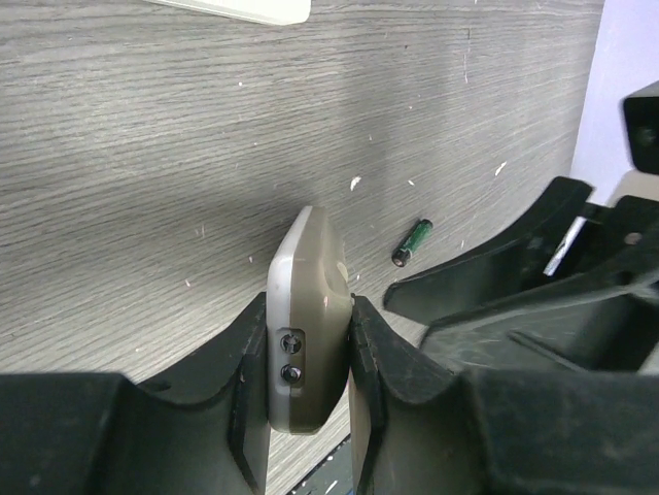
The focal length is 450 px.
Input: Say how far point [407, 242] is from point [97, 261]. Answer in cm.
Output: 21.5 centimetres.
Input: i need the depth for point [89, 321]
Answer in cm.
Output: 15.7 centimetres.
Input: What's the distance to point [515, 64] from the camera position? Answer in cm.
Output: 40.0 centimetres.
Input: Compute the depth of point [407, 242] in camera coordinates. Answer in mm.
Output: 319 millimetres.
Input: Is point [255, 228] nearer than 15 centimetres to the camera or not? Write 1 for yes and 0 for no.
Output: 0
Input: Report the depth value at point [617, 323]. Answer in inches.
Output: 7.1 inches.
